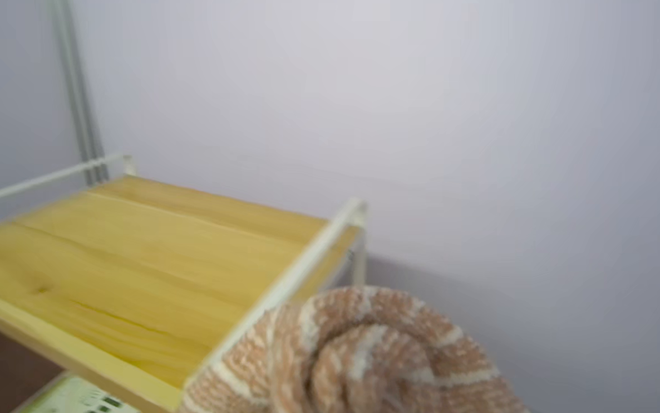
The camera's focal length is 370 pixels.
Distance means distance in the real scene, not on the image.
From the spot at pixel <507, 108>, how far is the spot at pixel <381, 264>?
Around 11 in, point to point.

Where along the depth axis is the spot at pixel <526, 329>, counting from the camera?
The depth is 22 in.

which one is more distant the spot at pixel <507, 108> or the spot at pixel <380, 152>
That's the spot at pixel <380, 152>.

